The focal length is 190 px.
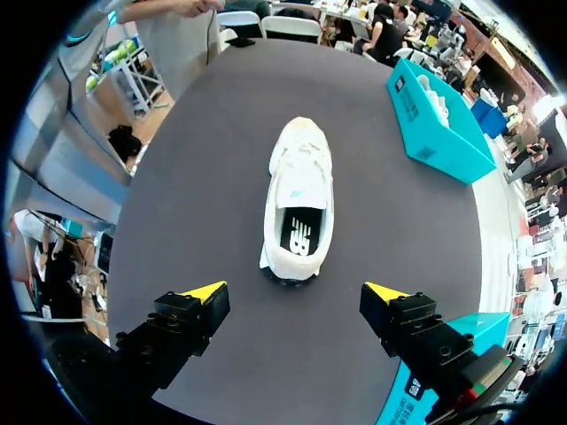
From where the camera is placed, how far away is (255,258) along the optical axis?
0.958 feet

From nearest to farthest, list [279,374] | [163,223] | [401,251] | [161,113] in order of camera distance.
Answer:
[279,374] → [163,223] → [401,251] → [161,113]

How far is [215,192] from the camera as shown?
12.45 inches

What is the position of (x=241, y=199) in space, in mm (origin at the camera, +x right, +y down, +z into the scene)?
(-96, -32, 318)

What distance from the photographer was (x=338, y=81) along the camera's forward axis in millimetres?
460

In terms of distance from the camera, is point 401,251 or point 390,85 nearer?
point 401,251

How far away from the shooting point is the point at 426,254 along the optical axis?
32.8 centimetres

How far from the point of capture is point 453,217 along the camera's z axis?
367 mm

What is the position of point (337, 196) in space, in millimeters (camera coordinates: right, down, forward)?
(78, -40, 340)

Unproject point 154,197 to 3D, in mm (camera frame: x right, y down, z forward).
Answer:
(-287, -42, 299)

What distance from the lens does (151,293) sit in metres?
0.25

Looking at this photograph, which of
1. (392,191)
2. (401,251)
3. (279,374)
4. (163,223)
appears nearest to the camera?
(279,374)

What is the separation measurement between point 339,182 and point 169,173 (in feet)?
1.14

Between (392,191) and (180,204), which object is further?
(392,191)

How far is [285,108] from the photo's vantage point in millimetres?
393

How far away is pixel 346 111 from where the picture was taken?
41.5 cm

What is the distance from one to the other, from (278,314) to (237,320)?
68 millimetres

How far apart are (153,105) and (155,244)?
6.611ft

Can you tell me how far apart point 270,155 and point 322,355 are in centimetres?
38.3

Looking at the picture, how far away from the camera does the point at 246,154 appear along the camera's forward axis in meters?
0.34

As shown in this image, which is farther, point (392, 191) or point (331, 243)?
point (392, 191)

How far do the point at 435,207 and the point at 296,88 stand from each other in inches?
18.75

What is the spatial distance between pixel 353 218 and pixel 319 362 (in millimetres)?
270
